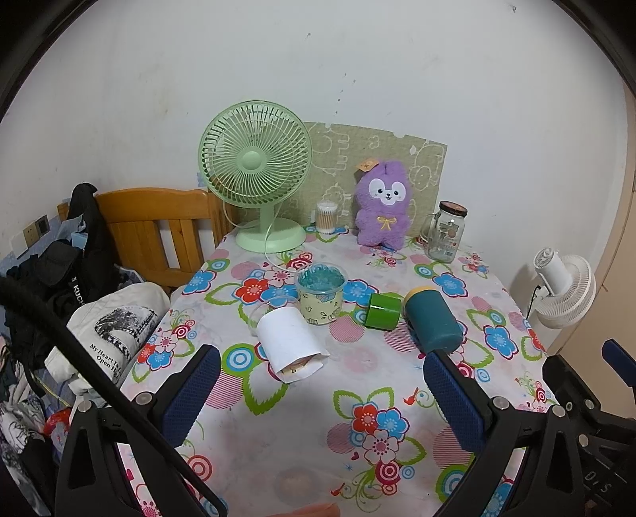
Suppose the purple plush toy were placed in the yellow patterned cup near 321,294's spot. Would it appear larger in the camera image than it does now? yes
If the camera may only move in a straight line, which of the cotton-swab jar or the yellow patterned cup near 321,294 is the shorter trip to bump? the yellow patterned cup
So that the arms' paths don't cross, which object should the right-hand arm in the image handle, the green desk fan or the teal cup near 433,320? the teal cup
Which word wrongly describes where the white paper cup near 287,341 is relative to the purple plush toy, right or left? right
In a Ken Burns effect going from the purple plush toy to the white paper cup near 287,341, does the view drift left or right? left
